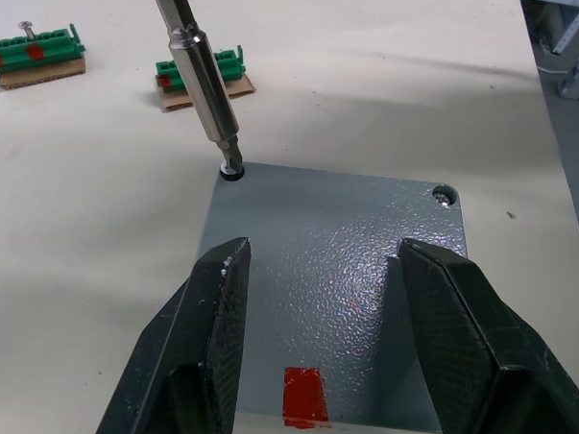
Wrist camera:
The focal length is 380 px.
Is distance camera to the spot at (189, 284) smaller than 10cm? yep
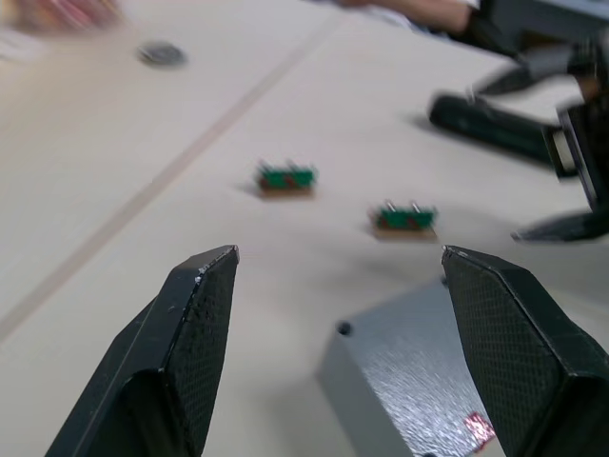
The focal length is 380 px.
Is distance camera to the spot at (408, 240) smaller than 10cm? nope
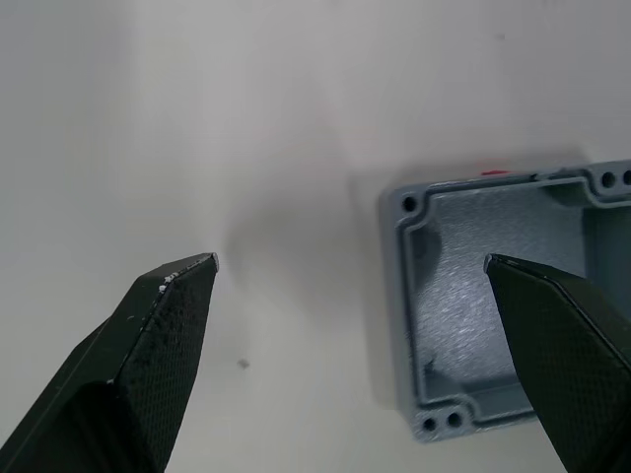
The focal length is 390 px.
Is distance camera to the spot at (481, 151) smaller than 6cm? nope
